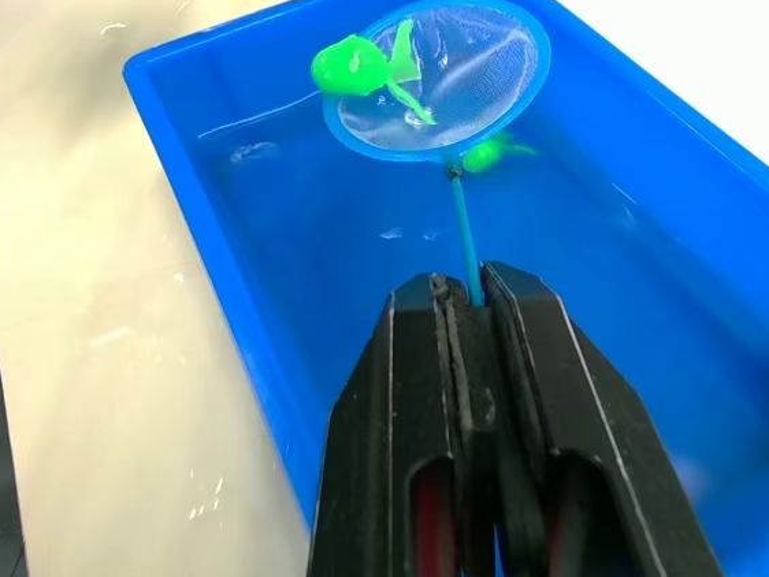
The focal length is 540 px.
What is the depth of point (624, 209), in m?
0.250
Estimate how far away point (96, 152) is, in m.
0.323
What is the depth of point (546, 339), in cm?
6.6
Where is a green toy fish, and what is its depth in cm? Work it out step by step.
Position in the image: (350, 67)
Edge pixels: (328, 93), (419, 72)
Apparent size = √((419 − 328)² + (93 − 72)²) = 93 px
Actual size ≈ 3.3 cm
Distance = focal length × actual size / apparent size = 540 × 3.3 / 93 = 19.2 cm
